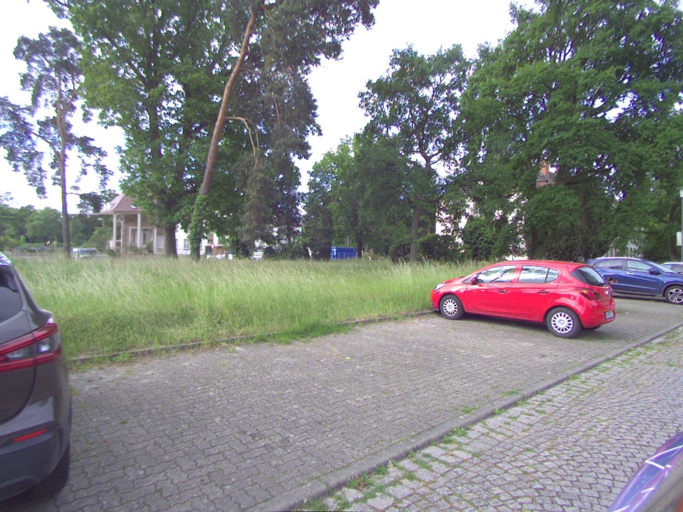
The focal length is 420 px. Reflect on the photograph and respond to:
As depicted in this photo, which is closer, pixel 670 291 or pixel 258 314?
pixel 258 314

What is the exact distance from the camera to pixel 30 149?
38.4 m

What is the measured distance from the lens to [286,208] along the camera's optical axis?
54781 mm

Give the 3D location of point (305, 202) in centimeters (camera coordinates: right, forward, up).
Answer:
(-500, 5710, 702)

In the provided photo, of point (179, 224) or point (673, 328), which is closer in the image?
point (673, 328)

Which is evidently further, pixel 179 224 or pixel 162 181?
pixel 179 224

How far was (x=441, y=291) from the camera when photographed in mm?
10731

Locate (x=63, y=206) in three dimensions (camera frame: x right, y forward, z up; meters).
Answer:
(-25.24, 37.12, 4.31)

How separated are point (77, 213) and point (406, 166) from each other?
29623 mm

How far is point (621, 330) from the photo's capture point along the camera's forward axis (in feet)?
31.1

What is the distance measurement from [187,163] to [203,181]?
434 cm

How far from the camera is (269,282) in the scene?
9.91 metres

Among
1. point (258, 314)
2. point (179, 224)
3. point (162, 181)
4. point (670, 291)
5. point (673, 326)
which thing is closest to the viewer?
point (258, 314)

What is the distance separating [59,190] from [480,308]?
132 ft

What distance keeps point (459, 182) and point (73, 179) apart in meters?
35.2

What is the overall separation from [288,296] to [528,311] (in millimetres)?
5085

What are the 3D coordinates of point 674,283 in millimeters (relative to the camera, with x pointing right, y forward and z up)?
(12029, 16041, -951)

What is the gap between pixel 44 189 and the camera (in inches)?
1510

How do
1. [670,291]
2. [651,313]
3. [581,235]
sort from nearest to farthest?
[651,313], [670,291], [581,235]

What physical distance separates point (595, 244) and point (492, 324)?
49.8 m

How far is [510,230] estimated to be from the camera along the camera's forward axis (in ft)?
128

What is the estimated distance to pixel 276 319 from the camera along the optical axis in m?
8.23

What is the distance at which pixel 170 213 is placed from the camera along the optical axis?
2784 centimetres
